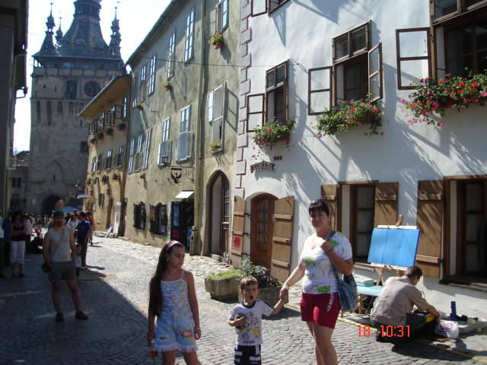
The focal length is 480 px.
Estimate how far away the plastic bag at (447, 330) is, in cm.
574.6
